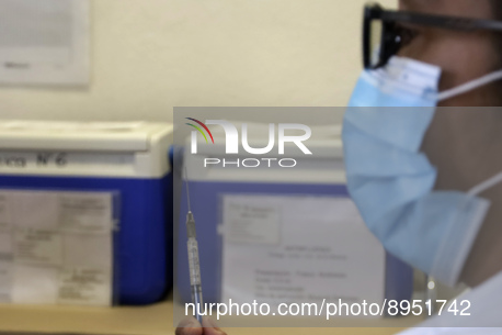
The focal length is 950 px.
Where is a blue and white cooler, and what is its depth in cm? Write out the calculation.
Pixel: (282, 227)
Edge pixels: (177, 172), (411, 285)
Size in pixels = √((411 − 177)² + (285 − 172)²) = 260 px
Actual size ≈ 35.2 cm
Distance from the camera = focal length × actual size ÷ size in pixels = 950 × 35.2 ÷ 260 = 128.6 cm
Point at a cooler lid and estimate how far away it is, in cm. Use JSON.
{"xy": [58, 135], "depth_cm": 139.8}
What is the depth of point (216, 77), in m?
1.565
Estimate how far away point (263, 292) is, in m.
1.287
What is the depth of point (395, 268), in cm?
128.2
